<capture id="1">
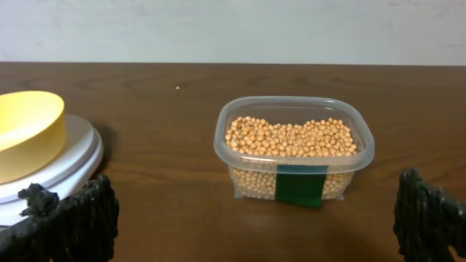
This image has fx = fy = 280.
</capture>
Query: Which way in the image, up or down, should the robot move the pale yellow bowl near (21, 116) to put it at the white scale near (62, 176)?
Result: down
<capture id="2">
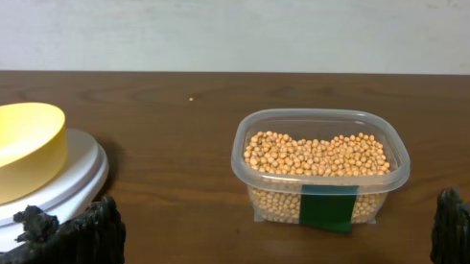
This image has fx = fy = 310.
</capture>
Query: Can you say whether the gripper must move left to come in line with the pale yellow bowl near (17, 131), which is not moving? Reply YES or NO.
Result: YES
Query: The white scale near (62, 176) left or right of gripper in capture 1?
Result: left
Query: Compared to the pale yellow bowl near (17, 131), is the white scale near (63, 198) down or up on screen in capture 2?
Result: down
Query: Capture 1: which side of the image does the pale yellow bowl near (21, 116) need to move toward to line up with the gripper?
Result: right
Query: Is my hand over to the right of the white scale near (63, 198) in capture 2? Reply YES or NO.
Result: YES
